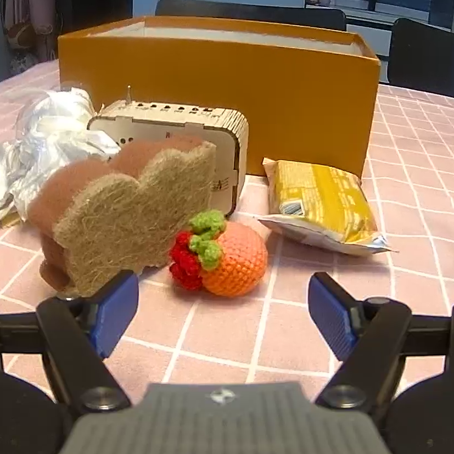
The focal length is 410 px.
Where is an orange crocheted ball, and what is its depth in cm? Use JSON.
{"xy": [241, 268], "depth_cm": 21.6}
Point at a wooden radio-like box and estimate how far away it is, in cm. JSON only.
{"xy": [128, 122], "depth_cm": 28.5}
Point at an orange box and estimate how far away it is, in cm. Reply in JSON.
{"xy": [302, 87], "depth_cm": 32.5}
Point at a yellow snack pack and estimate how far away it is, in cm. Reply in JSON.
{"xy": [318, 203], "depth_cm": 26.9}
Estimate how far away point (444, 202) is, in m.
0.34
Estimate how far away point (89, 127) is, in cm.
28.8
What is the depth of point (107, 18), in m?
3.28
